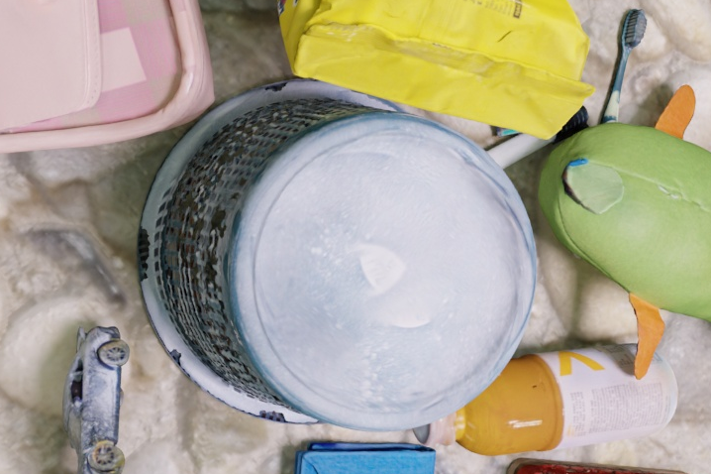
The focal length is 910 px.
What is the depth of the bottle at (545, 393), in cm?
63.5
